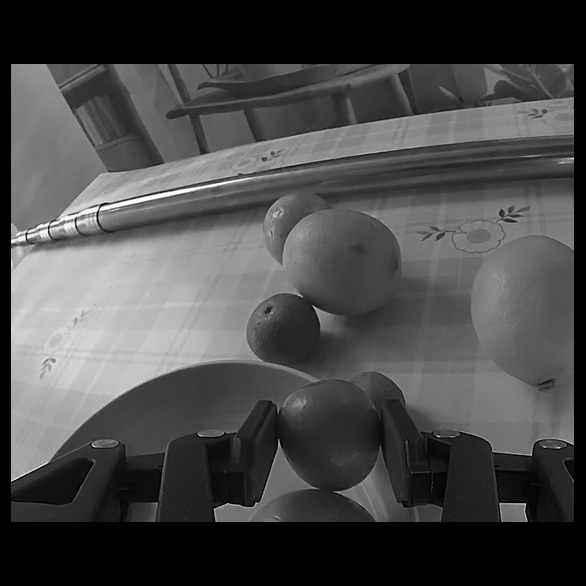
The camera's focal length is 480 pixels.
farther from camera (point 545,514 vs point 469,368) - Point 469,368
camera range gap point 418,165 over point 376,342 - 0.063 metres
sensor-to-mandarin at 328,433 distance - 0.125 metres
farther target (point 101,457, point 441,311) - Point 441,311
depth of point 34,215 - 1.242 metres
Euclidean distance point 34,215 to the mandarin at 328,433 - 1.371 metres
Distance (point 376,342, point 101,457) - 0.175 metres
